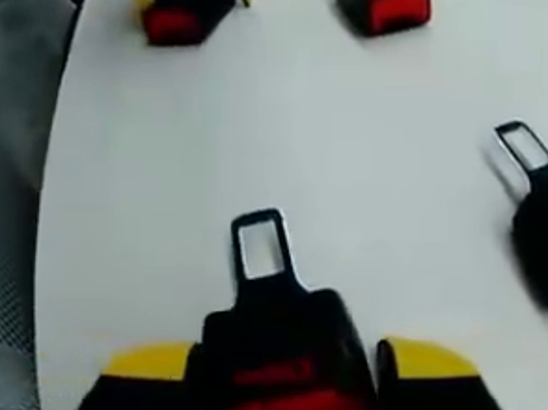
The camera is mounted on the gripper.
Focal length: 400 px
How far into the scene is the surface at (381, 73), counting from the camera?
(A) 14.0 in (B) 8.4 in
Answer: (B) 8.4 in
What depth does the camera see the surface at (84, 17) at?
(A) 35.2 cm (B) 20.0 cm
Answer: (A) 35.2 cm
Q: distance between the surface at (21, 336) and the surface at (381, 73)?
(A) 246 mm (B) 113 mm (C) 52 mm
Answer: (A) 246 mm
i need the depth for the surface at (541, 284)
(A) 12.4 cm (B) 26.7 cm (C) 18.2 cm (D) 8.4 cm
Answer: (A) 12.4 cm
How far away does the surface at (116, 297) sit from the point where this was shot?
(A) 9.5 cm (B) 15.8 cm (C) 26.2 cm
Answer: (B) 15.8 cm
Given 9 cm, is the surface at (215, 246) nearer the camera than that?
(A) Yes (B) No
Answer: (B) No
